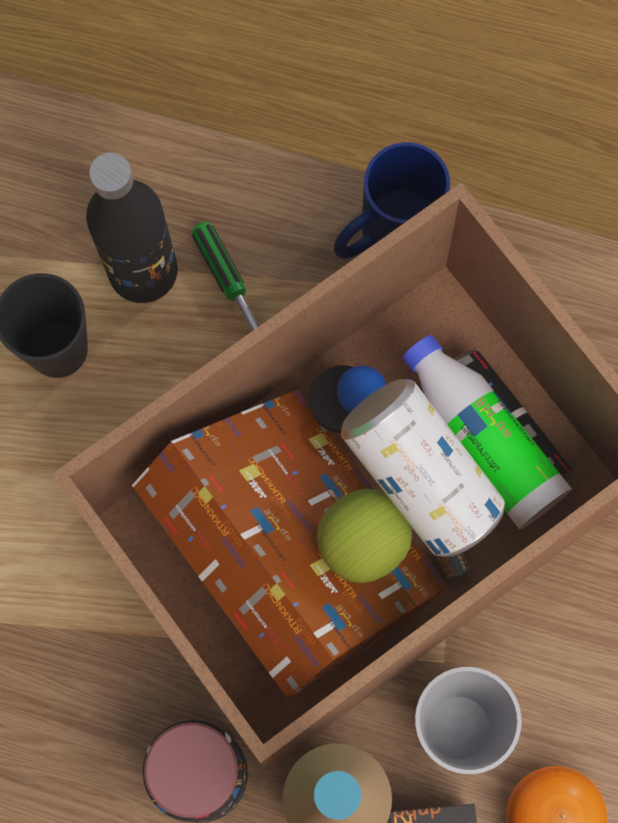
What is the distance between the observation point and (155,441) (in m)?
1.389

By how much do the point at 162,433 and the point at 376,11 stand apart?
1.378m

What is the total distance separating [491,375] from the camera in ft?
4.761

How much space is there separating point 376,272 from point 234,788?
408mm

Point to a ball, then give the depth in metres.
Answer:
(358, 386), 1.395 metres

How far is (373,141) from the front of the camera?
2.556 meters

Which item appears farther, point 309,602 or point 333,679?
point 333,679

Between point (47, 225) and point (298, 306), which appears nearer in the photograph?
point (298, 306)

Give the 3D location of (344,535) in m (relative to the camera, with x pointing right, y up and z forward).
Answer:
(0.026, -0.091, 1.304)

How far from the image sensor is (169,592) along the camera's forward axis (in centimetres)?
146.0

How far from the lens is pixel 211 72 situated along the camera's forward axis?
258.4 cm

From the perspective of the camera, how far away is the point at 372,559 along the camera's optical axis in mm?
1305

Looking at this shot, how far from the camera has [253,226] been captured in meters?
1.536

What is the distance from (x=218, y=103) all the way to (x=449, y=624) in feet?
4.620

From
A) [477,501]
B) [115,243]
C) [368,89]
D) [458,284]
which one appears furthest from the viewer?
[368,89]

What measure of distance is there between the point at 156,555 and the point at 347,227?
12.24 inches

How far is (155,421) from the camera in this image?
52.68 inches

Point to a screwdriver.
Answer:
(223, 268)

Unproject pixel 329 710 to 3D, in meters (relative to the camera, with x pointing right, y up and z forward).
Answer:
(0.015, -0.213, 1.271)
